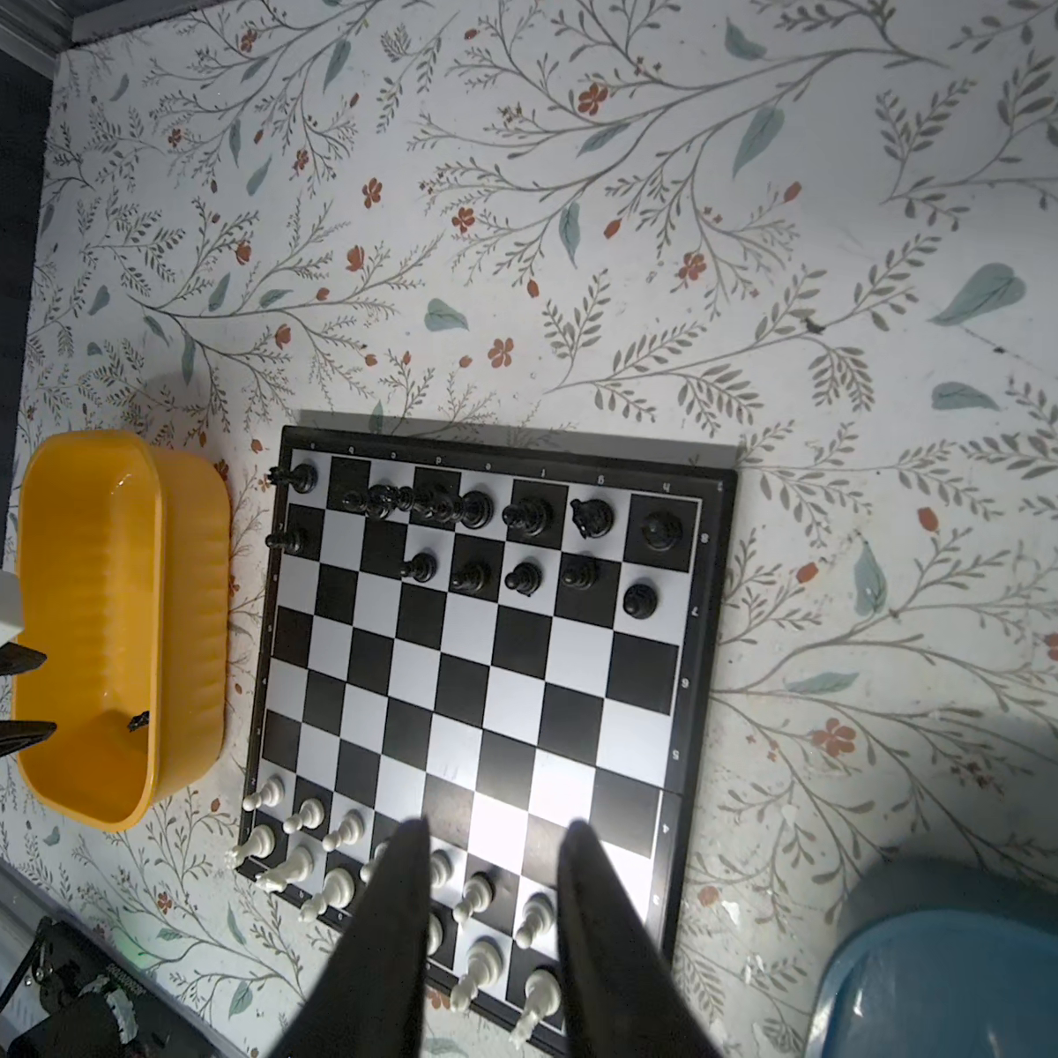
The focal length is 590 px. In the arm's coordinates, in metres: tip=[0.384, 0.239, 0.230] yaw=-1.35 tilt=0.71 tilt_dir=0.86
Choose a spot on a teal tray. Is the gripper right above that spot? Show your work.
Teal tray: pixel (1053, 990)
Spot straight below the gripper: (686, 666)
Gap right in the image ≈ 0.129 m
Gap up in the image ≈ -0.108 m
Image right, in the arm's axes = (cos(yaw), sin(yaw)) = (cos(-1.35), sin(-1.35)) = (0.219, -0.976)
Image up, in the arm's axes = (-sin(yaw), cos(yaw)) = (0.976, 0.219)
Move = gap right * image right + gap up * image up = 0.129 * (0.219, -0.976) + (-0.108) * (0.976, 0.219) = (-0.077, -0.150) m
New position = tip + move = (0.384, 0.239) + (-0.077, -0.150) = (0.307, 0.089) m
Length of the move = sqrt((-0.077)^2 + (-0.150)^2) = 0.169 m
Lined up (within 0.02 m)? 0.169 >= 0.02, so no
